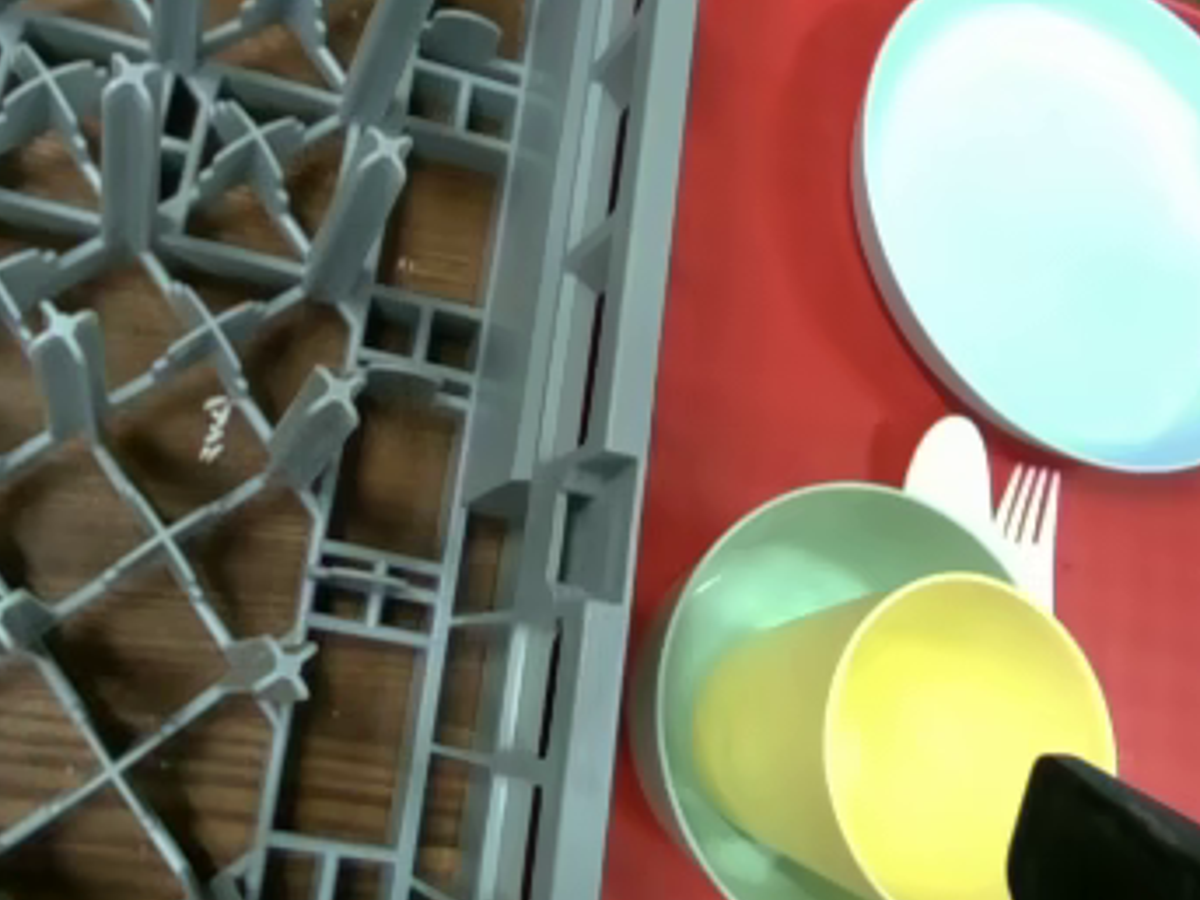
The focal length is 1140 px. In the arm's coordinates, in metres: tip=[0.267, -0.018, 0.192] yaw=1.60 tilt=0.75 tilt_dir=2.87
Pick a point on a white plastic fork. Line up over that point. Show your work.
White plastic fork: at (1033, 492)
Where the gripper would land: (247, 741)
Error right in the image ~ 0.245 m
Error up in the image ~ 0.077 m
Image right, in the arm's axes = (cos(yaw), sin(yaw)) = (cos(1.60), sin(1.60)) = (-0.029, 1.000)
Image up, in the arm's axes = (-sin(yaw), cos(yaw)) = (-1.000, -0.029)
Move = error right * image right + error up * image up = 0.245 * (-0.029, 1.000) + 0.077 * (-1.000, -0.029) = (-0.084, 0.243) m
Target = tip + move = (0.267, -0.018) + (-0.084, 0.243) = (0.183, 0.225) m
Length of the move = sqrt((-0.084)**2 + 0.243**2) = 0.257 m
Lined up to begin with (within 0.02 m)? 0.257 >= 0.02, so no
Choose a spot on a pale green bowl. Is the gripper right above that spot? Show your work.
Pale green bowl: at (837, 544)
Where the gripper would land: (247, 741)
Error right in the image ~ 0.155 m
Error up in the image ~ 0.053 m
Image right, in the arm's axes = (cos(yaw), sin(yaw)) = (cos(1.60), sin(1.60)) = (-0.029, 1.000)
Image up, in the arm's axes = (-sin(yaw), cos(yaw)) = (-1.000, -0.029)
Move = error right * image right + error up * image up = 0.155 * (-0.029, 1.000) + 0.053 * (-1.000, -0.029) = (-0.057, 0.153) m
Target = tip + move = (0.267, -0.018) + (-0.057, 0.153) = (0.210, 0.135) m
Length of the move = sqrt((-0.057)**2 + 0.153**2) = 0.163 m
Lined up (within 0.02 m)? 0.163 >= 0.02, so no
